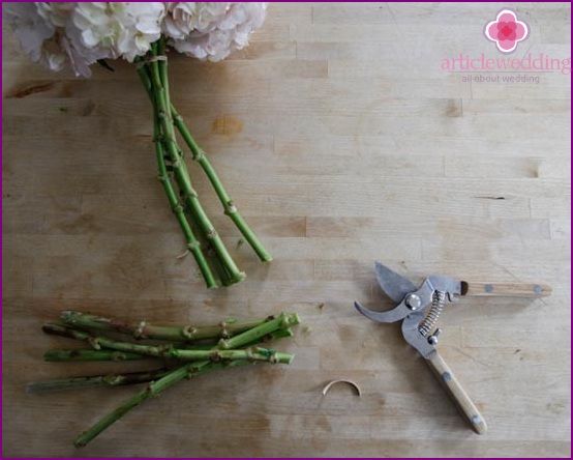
The short stem segment at 155,328 — how long is it? No need to be exact.

203 mm

How wide does the pruner wooden handle at 506,289 measure? No need to be exact.

13 mm

What size is the pruning shears at 428,314 along its longest edge? No need to be exact.

195 mm

The pruner blade at 386,314 length? No need to be exact.

54 mm

In actual size, not how it looks in the picture, is the pruner wooden handle at 506,289 or the green flower stem at 171,349 bigger?

The green flower stem

I'm about to grab the pruning shears at 428,314. How wide is it? No need to be exact.

133 mm

Looking at the picture, what's the actual width of the short stem segment at 155,328? No need to be exact.

12 mm

